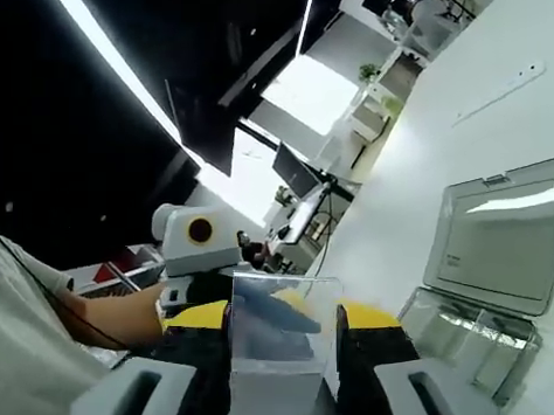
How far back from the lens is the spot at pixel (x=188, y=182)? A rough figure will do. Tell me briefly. Somewhere near 4.2 m.
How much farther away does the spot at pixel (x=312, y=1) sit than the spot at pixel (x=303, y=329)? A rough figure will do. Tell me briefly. Roughly 3.2 m farther from the camera.
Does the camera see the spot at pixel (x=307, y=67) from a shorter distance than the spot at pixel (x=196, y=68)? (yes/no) No.
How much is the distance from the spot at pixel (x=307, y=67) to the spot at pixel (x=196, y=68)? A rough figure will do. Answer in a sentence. I get 2.8 m.
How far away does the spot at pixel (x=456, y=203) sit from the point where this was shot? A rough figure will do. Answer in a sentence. The camera is 0.2 m from the spot at pixel (x=456, y=203).
